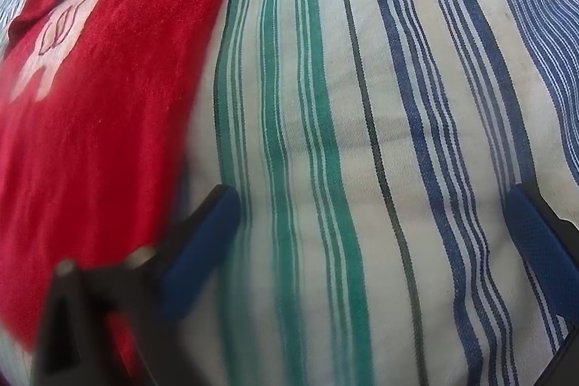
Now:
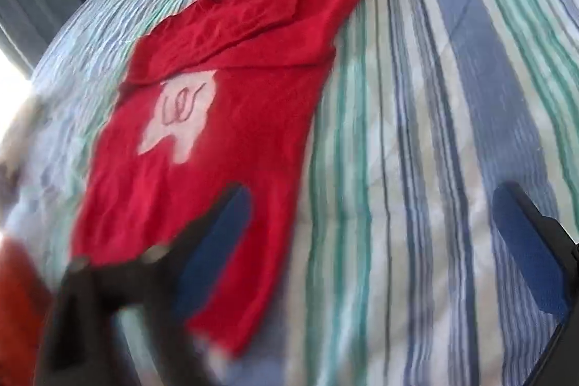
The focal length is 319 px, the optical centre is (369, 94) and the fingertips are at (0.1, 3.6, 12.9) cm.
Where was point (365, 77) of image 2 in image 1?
out of view
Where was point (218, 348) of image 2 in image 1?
out of view
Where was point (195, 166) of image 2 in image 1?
[54, 96]
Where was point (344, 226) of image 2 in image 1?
[281, 168]
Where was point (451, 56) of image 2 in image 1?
out of view
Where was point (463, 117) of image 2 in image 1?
out of view
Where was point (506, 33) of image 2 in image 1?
out of view
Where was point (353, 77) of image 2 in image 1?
out of view
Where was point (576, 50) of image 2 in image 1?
out of view
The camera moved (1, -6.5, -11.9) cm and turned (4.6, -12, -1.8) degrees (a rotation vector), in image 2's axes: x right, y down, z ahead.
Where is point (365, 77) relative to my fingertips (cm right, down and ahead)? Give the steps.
Match in image 1: out of view, so can't triangulate
Depth by eye ≈ 30.8 cm
Right of the camera = (x − centre x) × depth ÷ focal length = (365 − 369) × 30.8 ÷ 319 = -0.4 cm
Down from the camera = (y − centre y) × depth ÷ focal length = (77 − 94) × 30.8 ÷ 319 = -1.6 cm
From the fingertips = (right, down, depth) − fingertips = (-0.4, -1.6, 30.8) − (0.1, 3.6, 12.9) = (-0.5, -5.2, 17.9) cm
Between the fingers? no
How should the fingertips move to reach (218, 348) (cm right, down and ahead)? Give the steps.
Match in image 1: out of view, so can't triangulate
Depth by eye ≈ 16.5 cm
Right of the camera ≈ -11.6 cm
Down from the camera ≈ 19.5 cm
From the fingertips = (right, down, depth) − fingertips = (-11.6, 19.5, 16.5) − (0.1, 3.6, 12.9) = (-11.7, 15.9, 3.6) cm
Between the fingers? no
